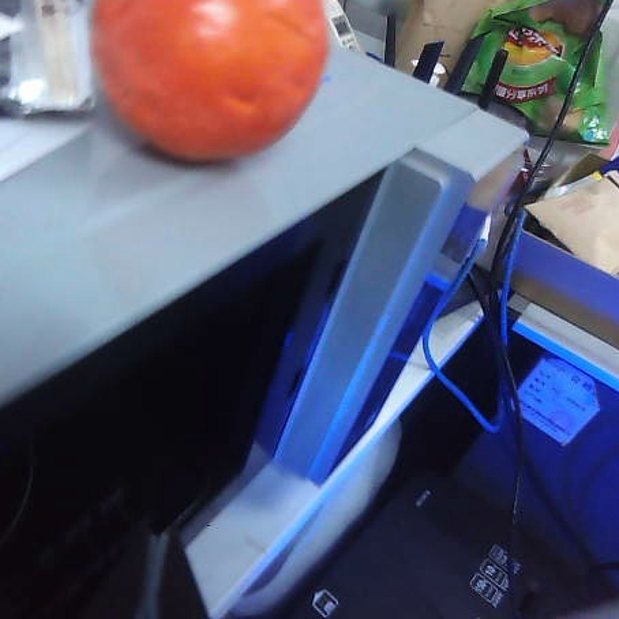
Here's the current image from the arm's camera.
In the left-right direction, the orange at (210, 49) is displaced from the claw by 0.006 meters right.
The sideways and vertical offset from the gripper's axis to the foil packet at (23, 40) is 0.071 meters left and 0.047 meters up.
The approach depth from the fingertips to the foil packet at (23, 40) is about 0.203 meters.
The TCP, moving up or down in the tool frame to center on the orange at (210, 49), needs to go 0.055 meters up.
